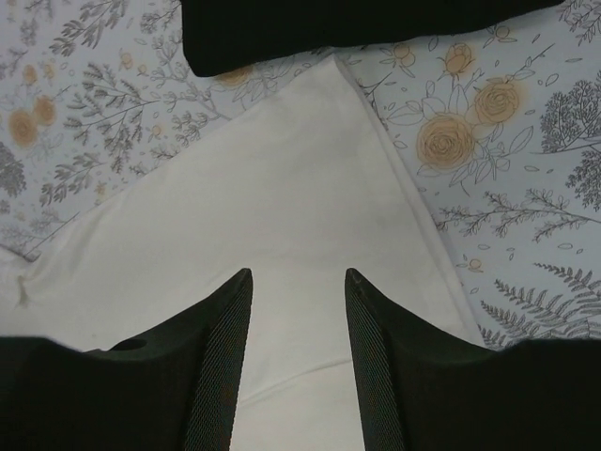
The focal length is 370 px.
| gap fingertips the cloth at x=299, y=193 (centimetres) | 16.6 |
